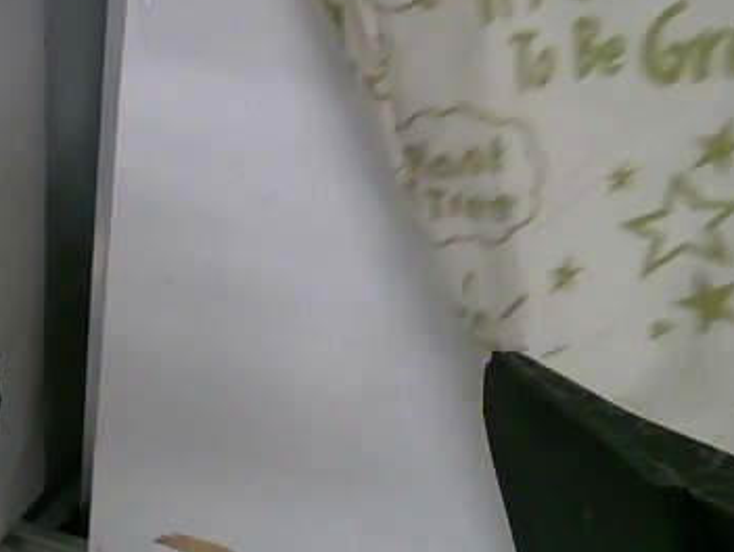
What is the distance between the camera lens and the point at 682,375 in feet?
0.760

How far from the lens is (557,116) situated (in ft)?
0.697

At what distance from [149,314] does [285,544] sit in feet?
0.324

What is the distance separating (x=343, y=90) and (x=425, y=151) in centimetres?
4.2

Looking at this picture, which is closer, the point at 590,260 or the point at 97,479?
the point at 590,260

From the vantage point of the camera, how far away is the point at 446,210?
0.730 feet

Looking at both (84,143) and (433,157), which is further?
(84,143)

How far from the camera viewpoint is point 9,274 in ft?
0.983

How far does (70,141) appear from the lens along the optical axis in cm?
30.2

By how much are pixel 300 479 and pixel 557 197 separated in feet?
0.451

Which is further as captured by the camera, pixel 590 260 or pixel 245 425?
pixel 245 425

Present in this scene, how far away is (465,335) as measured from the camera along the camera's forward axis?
0.263 meters

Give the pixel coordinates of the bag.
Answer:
[638,103]

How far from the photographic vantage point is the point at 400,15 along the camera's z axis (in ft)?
0.679

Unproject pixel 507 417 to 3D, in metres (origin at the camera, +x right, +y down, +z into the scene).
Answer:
(0.023, 0.024, 0.140)

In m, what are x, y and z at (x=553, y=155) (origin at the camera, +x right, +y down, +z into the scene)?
(0.047, -0.031, 0.216)

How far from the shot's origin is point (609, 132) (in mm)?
214
